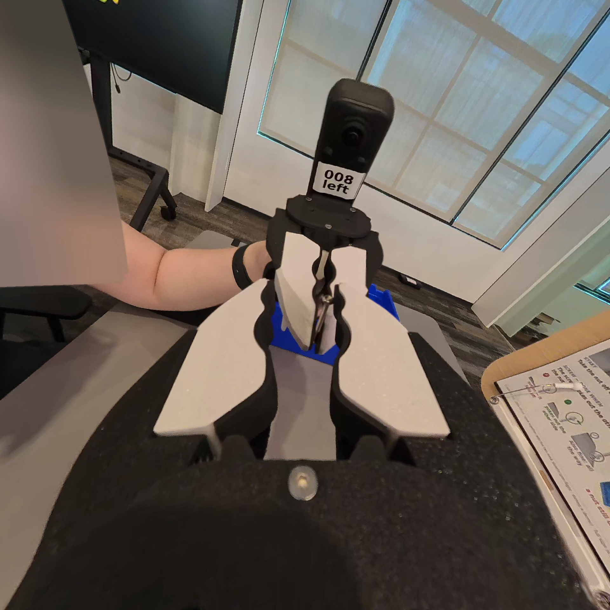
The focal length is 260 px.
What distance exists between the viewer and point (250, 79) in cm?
222.9

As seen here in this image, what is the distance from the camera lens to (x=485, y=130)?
7.822ft

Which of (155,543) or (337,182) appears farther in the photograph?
(337,182)

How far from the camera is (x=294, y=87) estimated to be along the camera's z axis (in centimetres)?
229.2

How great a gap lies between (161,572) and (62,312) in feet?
2.023

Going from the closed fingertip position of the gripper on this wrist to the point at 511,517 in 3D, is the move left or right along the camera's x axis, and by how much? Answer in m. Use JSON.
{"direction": "right", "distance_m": 0.039}

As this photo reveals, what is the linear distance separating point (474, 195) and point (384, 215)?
0.940 m

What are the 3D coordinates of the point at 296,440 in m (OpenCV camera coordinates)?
(-0.012, 0.190, 0.359)

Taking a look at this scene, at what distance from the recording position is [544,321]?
3093 mm

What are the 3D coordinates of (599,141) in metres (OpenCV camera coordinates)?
(2.720, -1.510, 2.360)

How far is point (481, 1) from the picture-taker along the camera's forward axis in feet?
6.367

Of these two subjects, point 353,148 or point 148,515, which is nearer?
point 148,515

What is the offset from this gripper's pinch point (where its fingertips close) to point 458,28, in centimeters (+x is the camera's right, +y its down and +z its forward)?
(122.1, -217.9, 188.6)

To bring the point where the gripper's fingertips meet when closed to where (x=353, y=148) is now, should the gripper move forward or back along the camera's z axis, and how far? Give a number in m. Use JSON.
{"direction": "forward", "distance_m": 0.044}

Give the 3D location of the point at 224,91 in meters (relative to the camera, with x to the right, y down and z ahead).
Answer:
(-0.399, -1.061, 1.271)

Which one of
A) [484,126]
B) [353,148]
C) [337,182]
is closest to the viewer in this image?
[353,148]

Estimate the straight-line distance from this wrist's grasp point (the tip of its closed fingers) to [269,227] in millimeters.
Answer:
73

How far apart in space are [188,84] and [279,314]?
148.2 cm

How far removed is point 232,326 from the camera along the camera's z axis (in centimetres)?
9.4

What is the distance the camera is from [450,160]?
2.541 m

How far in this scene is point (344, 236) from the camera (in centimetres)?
20.2

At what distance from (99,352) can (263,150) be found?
106.12 inches

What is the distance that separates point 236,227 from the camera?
247.5 cm

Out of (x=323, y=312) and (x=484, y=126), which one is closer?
(x=323, y=312)

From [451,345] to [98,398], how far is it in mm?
2597

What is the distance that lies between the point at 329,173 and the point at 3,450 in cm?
39.6

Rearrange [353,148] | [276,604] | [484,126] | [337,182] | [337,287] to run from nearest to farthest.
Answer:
[276,604]
[337,287]
[353,148]
[337,182]
[484,126]
